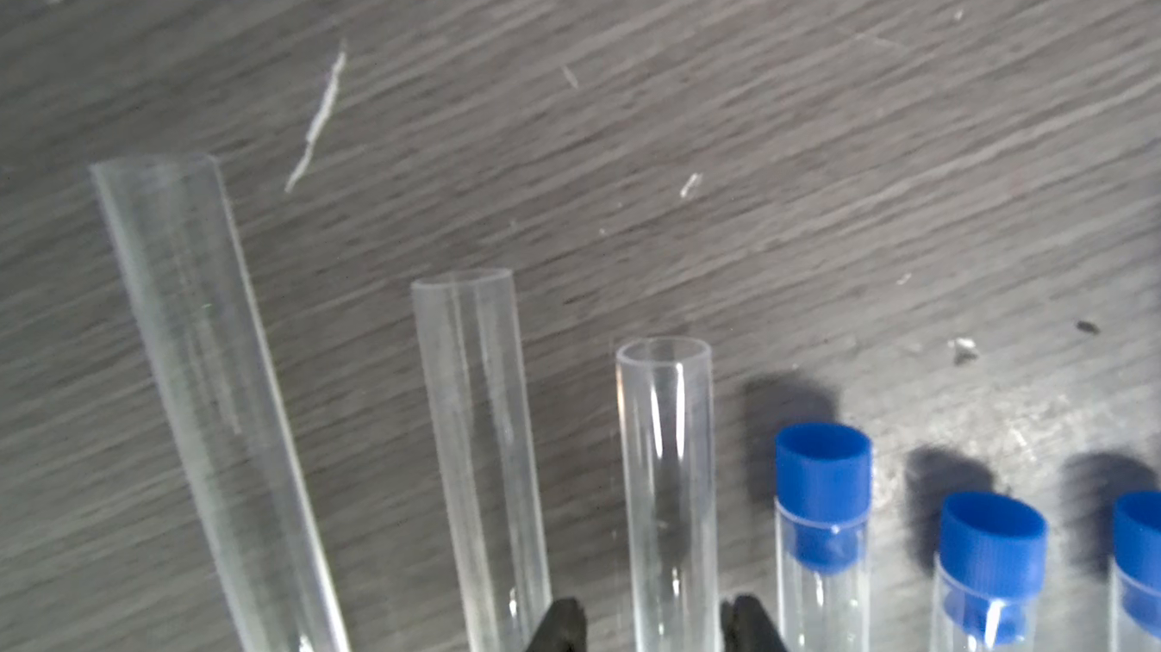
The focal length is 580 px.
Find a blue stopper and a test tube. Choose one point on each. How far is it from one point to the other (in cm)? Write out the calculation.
Blue stopper: at (821, 459), depth ≈ 8.9 cm
Test tube: at (994, 530), depth ≈ 9.2 cm
Difference across the image ≈ 3.1 cm
Depth difference = 9.2 − 8.9 = 0.3 cm
Straight-line distance = √(difference across the image² + depth difference²) = √(3.1² + 0.3²) = 3.1 cm
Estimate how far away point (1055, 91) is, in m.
0.091
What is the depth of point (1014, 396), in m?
0.100
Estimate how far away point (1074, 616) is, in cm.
10.8
